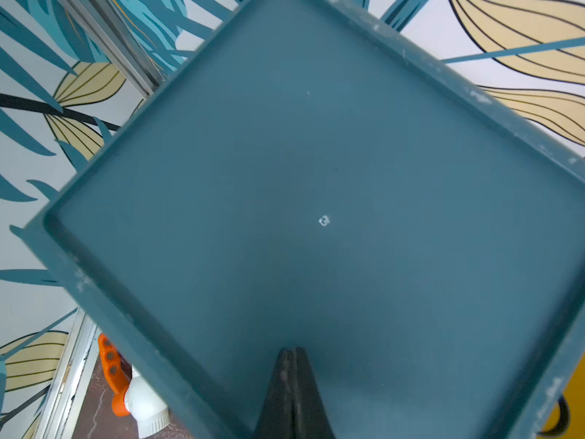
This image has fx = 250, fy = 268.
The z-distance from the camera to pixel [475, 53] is 0.253 meters.
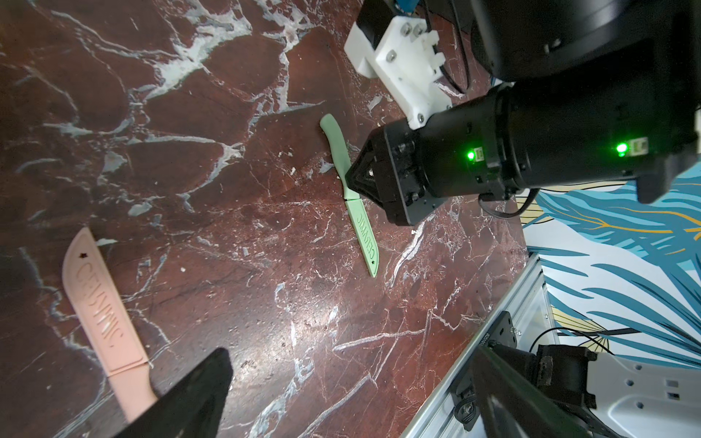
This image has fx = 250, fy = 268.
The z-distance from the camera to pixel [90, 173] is 0.155 meters.
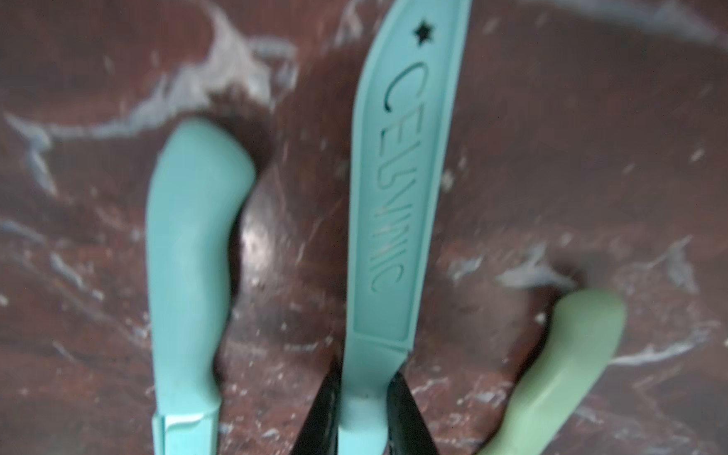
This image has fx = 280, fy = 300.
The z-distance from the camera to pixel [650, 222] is 0.078 meters.
